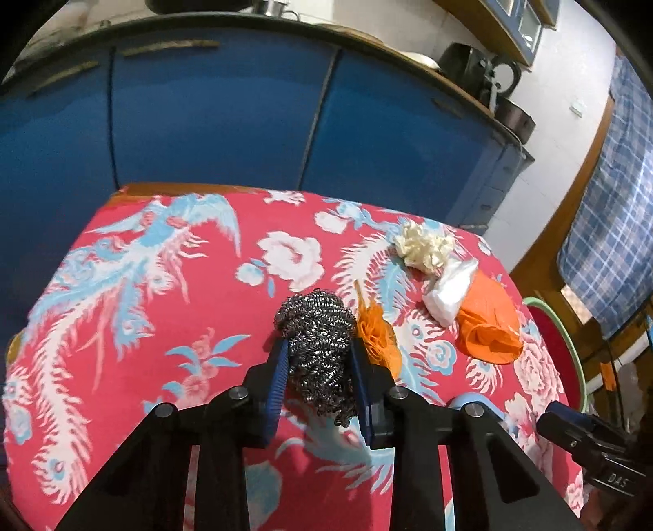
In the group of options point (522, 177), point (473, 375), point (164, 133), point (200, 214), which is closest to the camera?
point (473, 375)

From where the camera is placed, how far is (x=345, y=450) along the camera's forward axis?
0.413 ft

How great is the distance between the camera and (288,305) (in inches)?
5.20

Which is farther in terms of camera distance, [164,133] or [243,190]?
[164,133]

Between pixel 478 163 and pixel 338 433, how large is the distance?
100.3 cm

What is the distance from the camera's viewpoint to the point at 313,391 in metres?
0.11

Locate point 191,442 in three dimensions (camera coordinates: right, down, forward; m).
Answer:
(-0.042, 0.053, 0.061)

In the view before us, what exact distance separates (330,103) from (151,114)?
32.8cm

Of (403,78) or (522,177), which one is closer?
(403,78)

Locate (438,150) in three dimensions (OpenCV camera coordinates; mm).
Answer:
(346, -381, 616)

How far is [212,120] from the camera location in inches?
13.17

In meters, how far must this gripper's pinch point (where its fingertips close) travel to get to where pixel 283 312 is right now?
0.03

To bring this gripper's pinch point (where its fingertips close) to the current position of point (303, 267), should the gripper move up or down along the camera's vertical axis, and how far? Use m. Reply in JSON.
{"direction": "up", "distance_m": 0.046}

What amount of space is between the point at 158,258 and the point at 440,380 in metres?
0.26

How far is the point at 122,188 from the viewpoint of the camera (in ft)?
0.78

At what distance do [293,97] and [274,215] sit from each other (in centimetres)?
27.9

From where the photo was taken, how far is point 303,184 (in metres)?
0.54

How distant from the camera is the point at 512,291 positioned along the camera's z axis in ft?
0.96

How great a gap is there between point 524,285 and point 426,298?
1.38 metres

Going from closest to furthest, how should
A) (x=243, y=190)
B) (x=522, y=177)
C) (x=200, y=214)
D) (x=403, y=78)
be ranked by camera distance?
(x=200, y=214), (x=243, y=190), (x=403, y=78), (x=522, y=177)

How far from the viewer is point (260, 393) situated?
0.07 meters

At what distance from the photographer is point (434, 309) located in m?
0.20

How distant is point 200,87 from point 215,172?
0.17 meters

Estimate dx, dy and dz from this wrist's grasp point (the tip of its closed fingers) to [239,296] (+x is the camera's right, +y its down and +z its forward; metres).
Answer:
(-0.062, -0.022, 0.053)

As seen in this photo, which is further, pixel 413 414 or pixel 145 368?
pixel 145 368

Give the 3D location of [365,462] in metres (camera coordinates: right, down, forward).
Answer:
(0.027, 0.110, 0.122)

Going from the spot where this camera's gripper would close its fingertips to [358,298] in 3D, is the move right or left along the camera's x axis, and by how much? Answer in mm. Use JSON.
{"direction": "right", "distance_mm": 31}
